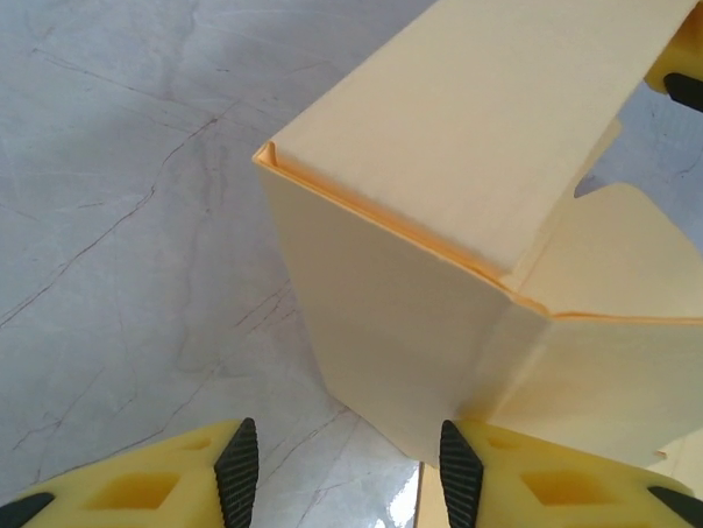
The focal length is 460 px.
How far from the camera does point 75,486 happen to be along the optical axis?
2.49 inches

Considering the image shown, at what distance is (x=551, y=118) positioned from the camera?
6.5 cm

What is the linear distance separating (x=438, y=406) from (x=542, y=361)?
3.5cm

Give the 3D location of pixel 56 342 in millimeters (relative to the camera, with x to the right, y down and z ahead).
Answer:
(-81, 21, 122)

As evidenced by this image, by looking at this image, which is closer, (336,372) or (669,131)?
(336,372)

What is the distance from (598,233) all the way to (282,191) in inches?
8.58

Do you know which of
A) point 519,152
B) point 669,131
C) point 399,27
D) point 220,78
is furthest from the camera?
point 669,131

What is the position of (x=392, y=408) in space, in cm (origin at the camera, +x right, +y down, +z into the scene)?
(1.1, 3.8, 11.9)

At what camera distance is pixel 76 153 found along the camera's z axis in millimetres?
140

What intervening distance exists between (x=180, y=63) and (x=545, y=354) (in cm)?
16.0

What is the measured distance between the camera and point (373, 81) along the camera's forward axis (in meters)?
0.07

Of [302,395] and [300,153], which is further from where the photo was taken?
[302,395]

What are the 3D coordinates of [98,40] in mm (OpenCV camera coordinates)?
(-87, -77, 155)

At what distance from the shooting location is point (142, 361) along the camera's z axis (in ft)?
0.42

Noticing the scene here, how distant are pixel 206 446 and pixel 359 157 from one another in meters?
0.05

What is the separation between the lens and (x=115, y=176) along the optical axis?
0.14m

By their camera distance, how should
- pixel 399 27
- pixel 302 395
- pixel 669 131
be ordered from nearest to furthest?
pixel 302 395 → pixel 399 27 → pixel 669 131

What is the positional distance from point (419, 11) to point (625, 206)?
153 millimetres

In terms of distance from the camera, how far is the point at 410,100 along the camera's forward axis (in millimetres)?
68

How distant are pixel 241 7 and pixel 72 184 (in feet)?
0.34

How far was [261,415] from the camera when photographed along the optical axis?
13.9cm

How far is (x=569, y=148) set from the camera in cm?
6.2
